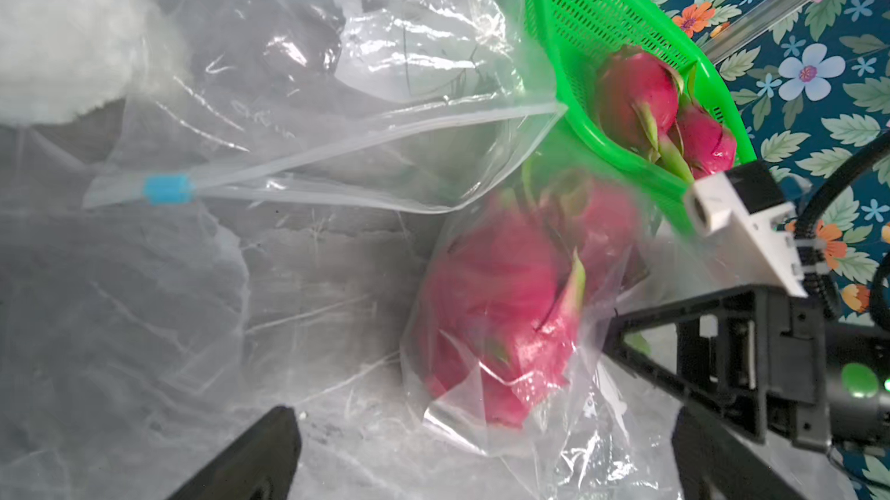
Please say if the white plush toy is on the left or right of the tool.
Answer: left
The white plush toy: how far in front of the fingers, along the direction the hand points?
Answer: about 3.2 inches
